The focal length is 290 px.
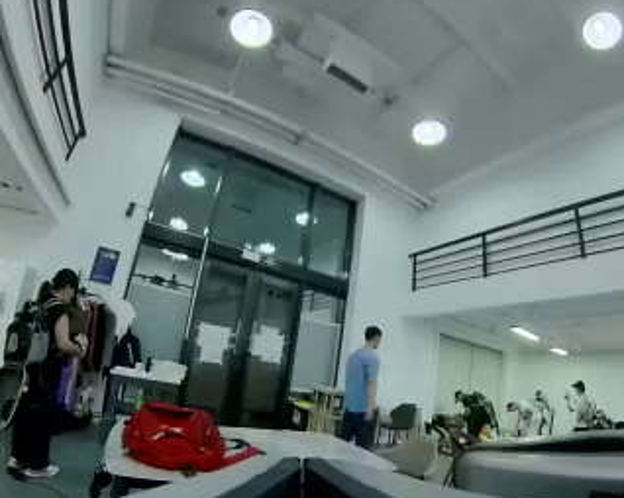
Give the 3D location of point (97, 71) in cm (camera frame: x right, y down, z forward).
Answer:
(-291.2, -265.4, 345.3)

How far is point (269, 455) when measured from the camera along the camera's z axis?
0.953 meters

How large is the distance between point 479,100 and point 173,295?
5458 mm

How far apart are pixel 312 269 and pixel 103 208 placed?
3.397 metres

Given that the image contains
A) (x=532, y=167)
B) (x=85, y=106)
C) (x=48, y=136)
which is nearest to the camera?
(x=48, y=136)

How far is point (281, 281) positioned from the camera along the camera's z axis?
482.2 cm

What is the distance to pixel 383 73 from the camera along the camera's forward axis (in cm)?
410.3

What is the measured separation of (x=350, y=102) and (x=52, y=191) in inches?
173.20

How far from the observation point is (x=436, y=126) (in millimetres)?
4544

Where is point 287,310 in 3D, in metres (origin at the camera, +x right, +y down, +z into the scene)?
(-0.397, 0.994, 4.715)

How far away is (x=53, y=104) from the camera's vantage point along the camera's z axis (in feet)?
8.336

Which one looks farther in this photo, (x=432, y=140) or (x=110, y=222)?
(x=432, y=140)

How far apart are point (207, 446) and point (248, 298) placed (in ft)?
11.894

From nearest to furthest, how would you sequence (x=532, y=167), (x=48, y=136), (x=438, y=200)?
(x=48, y=136), (x=532, y=167), (x=438, y=200)

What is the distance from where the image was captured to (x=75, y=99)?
294.6 centimetres

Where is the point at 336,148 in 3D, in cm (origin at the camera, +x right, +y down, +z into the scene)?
(42.5, -176.1, 518.6)

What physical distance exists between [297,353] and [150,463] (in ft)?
13.366

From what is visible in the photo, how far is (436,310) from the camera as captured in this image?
497.1 cm

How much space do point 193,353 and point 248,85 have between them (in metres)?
4.351

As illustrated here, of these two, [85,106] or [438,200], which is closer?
[85,106]

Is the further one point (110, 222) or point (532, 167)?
point (532, 167)

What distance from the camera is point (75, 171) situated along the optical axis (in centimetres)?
337.1

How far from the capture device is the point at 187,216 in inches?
170.61
